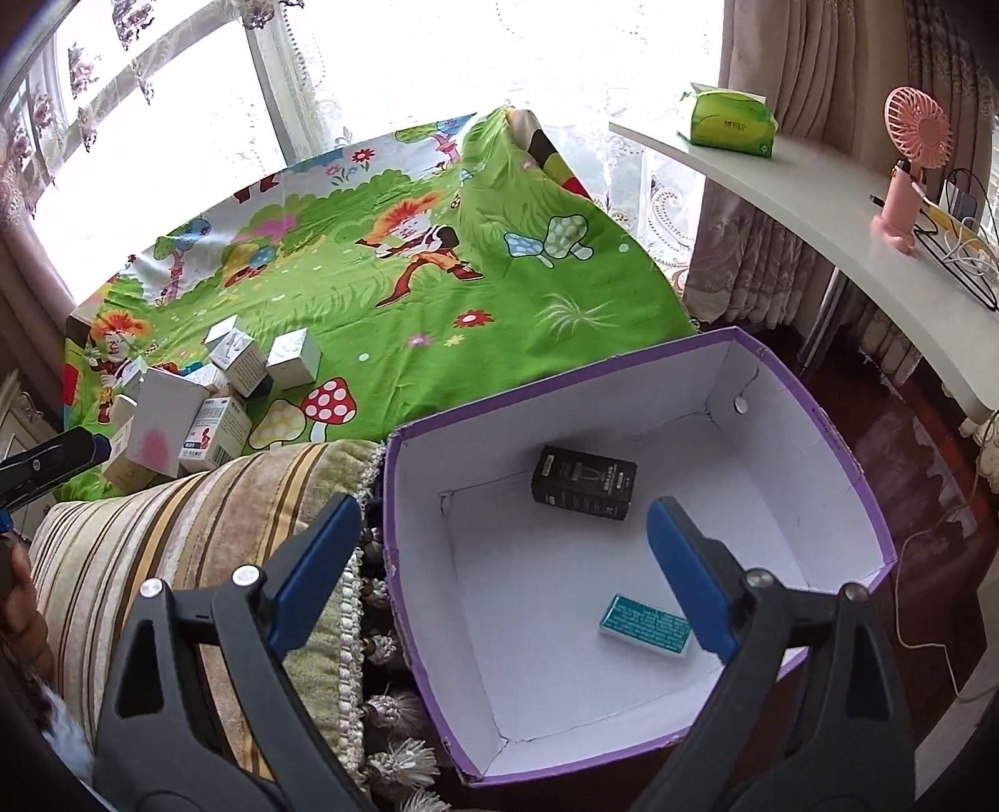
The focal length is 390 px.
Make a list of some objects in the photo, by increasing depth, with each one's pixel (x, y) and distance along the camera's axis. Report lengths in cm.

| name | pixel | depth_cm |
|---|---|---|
| teal box | [632, 621] | 23.3 |
| small white box | [218, 434] | 25.3 |
| small white box | [239, 356] | 27.5 |
| white purple cardboard box | [501, 596] | 27.6 |
| black box | [595, 485] | 29.5 |
| small white box | [208, 375] | 30.0 |
| small white box | [293, 361] | 30.3 |
| green tissue pack | [730, 120] | 35.7 |
| small white box | [217, 333] | 36.3 |

